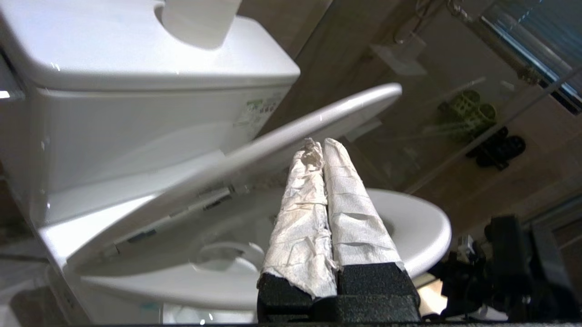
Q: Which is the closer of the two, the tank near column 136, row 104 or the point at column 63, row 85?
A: the point at column 63, row 85
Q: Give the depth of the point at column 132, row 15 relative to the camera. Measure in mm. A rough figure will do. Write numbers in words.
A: three hundred eighty-two millimetres
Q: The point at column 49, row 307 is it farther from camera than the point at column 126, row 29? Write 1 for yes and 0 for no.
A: 1
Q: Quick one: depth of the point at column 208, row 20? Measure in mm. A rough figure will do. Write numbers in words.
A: four hundred eight millimetres
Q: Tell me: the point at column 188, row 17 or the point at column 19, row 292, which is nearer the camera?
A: the point at column 188, row 17
